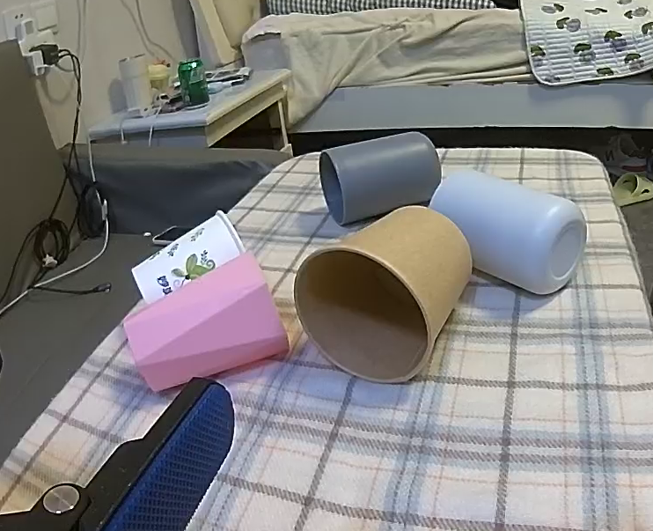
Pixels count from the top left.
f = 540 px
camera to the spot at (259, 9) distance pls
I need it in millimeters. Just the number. 1738
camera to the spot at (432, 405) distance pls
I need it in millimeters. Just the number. 290
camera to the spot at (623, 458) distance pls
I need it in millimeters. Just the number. 226
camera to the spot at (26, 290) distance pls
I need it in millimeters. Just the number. 919
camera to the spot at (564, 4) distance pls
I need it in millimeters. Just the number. 1326
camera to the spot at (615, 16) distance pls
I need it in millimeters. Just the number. 1243
